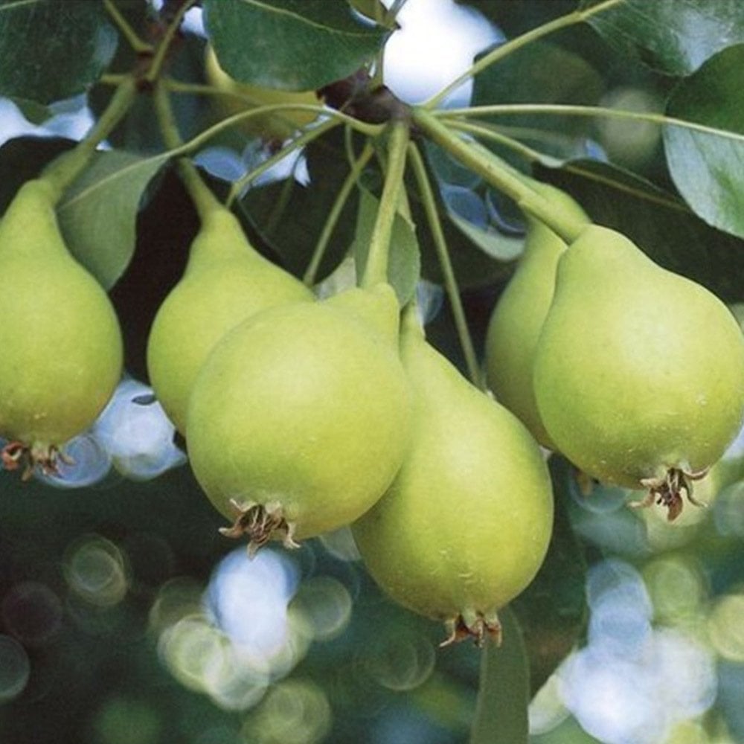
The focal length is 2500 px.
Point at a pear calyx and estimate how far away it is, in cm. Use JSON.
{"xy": [260, 524], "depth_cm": 61.3}
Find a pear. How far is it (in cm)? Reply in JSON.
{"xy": [459, 503], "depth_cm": 62.4}
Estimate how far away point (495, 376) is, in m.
0.697
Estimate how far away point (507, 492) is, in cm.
63.0
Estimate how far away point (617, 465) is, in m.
0.626
